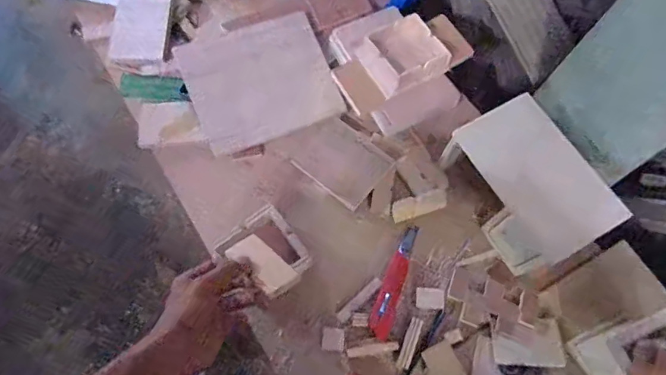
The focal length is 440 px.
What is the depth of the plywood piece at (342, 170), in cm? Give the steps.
Edge pixels: (303, 135), (372, 191)
True size across the view ≈ 14.9 cm
Size in pixels = √((372 - 303)² + (191 - 135)²) = 89 px
Depth = focal length × true size / size in pixels = 440 × 14.9 / 89 = 73.7 cm
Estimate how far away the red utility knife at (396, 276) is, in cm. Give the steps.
Edge pixels: (413, 225), (375, 337)
True size across the view ≈ 17.8 cm
Size in pixels = √((413 - 375)² + (337 - 225)²) = 118 px
Depth = focal length × true size / size in pixels = 440 × 17.8 / 118 = 66.4 cm
